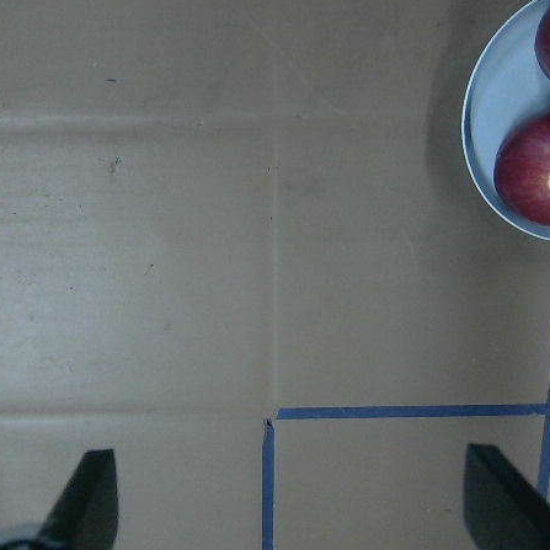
[request] Could you work out the full three-part move from my fingertips to the plate at (489, 118), in inches? A rough figure will do. Tell me briefly.
[reply] Should be 7 inches to the right, 5 inches up and 11 inches forward.
